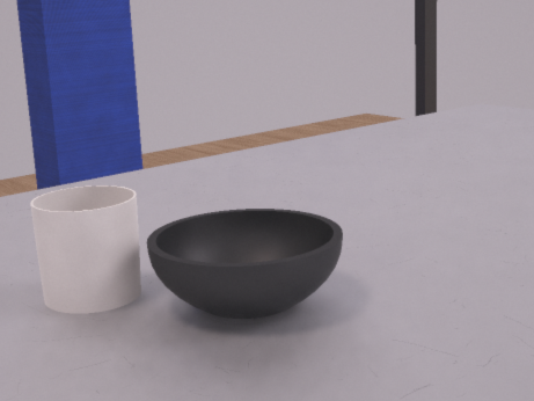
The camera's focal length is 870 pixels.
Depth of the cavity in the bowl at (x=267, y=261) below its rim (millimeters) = 32
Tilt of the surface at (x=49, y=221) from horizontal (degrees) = 89
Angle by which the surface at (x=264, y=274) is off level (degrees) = 84
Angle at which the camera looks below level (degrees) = 15
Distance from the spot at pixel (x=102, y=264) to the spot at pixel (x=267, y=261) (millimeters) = 92
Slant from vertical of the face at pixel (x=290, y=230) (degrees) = 15
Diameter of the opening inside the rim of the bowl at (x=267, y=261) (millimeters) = 91
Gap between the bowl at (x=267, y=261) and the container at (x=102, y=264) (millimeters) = 9
